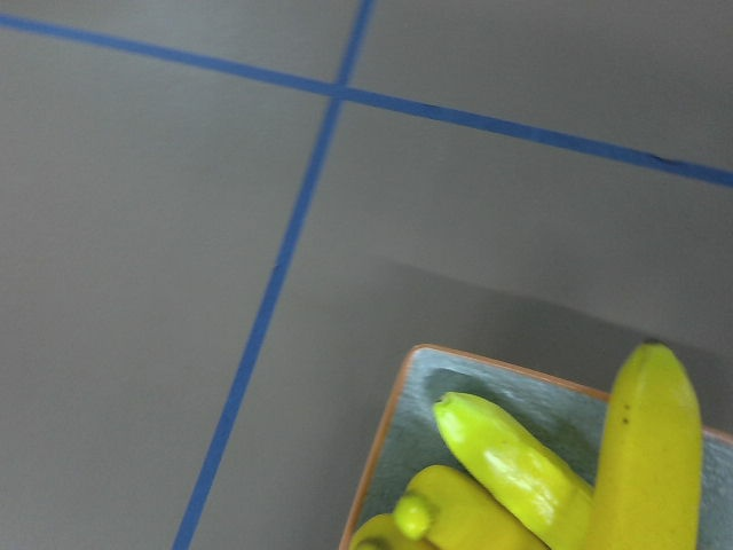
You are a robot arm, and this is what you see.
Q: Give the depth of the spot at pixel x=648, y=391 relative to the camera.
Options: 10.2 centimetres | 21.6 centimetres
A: 21.6 centimetres
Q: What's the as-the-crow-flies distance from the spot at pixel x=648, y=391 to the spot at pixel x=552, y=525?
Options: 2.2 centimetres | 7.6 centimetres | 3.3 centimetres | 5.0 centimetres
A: 7.6 centimetres
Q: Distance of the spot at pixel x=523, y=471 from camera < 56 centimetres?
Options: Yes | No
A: Yes
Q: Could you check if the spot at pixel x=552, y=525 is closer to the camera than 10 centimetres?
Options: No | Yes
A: No
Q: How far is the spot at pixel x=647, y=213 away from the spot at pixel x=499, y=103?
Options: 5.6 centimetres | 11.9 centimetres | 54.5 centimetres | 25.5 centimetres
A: 11.9 centimetres
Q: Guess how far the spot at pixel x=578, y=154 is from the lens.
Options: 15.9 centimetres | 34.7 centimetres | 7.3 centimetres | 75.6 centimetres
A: 34.7 centimetres
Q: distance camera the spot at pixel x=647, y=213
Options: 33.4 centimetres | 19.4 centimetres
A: 33.4 centimetres
